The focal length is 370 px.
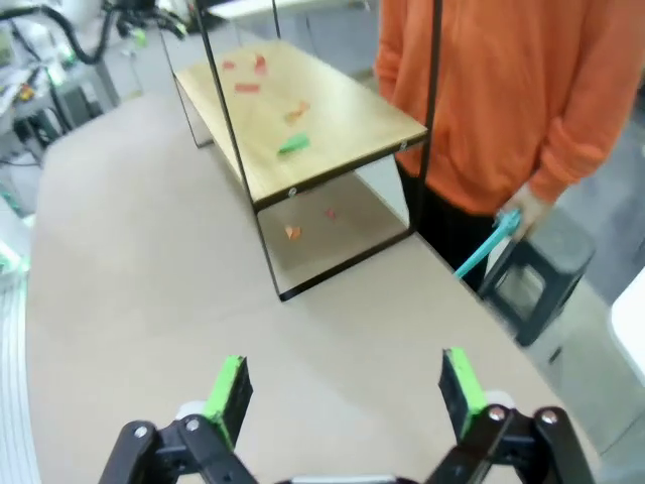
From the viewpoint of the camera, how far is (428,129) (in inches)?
14.49

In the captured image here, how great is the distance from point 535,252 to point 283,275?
922 mm

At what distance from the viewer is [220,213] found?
1.796 ft

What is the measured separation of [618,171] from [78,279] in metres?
2.69

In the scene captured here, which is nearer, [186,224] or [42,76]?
[186,224]

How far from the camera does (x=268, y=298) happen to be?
44.3cm

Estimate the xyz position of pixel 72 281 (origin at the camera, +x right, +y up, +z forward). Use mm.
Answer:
(-396, -51, 487)

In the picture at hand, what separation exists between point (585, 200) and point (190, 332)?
6.714 feet

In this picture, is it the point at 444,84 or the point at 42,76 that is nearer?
the point at 444,84

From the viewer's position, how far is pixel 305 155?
35.2cm

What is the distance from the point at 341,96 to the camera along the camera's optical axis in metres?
0.43

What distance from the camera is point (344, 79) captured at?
458mm

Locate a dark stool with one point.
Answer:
[533, 283]

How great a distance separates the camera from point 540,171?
0.54m

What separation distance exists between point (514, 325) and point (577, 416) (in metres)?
0.45

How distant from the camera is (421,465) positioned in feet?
1.00

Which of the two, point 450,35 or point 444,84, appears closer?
point 450,35

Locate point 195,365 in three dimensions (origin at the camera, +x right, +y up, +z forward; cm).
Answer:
(-14.6, -13.5, 39.4)
